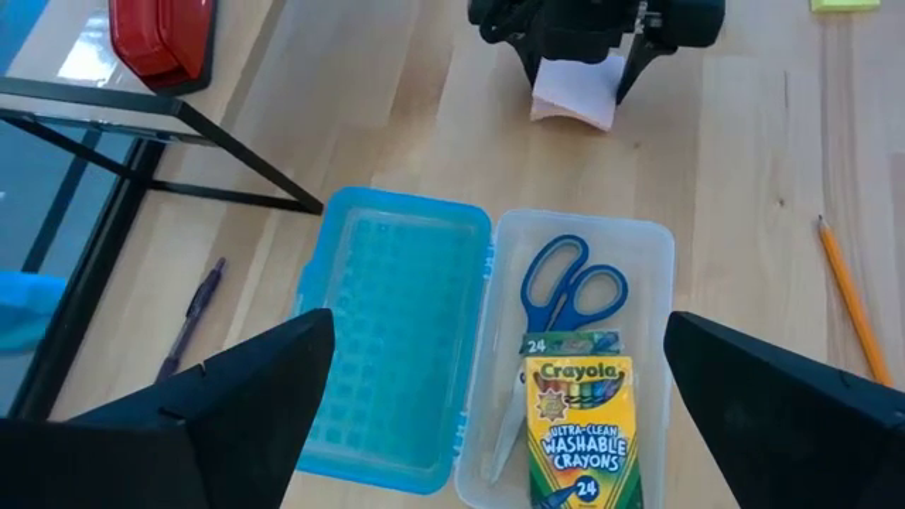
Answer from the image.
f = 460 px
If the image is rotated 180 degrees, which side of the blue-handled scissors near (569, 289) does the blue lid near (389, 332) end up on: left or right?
right
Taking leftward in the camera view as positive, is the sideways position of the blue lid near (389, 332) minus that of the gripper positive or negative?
positive
